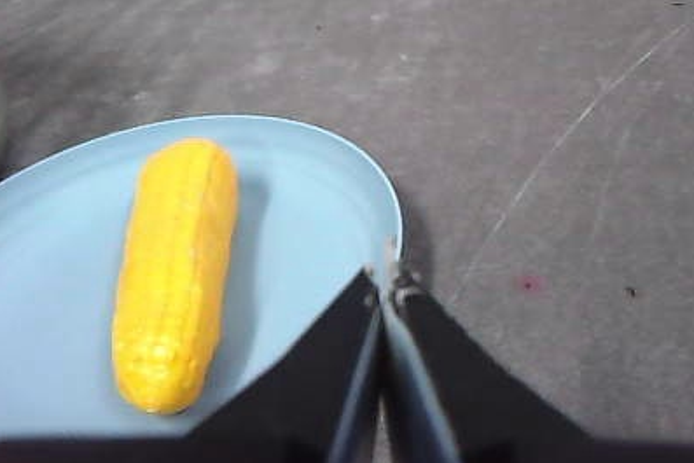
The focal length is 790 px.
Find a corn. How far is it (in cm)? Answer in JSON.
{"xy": [186, 201], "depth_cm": 30.2}
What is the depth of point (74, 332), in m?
0.297
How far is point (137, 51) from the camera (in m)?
0.522
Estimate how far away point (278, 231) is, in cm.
33.3
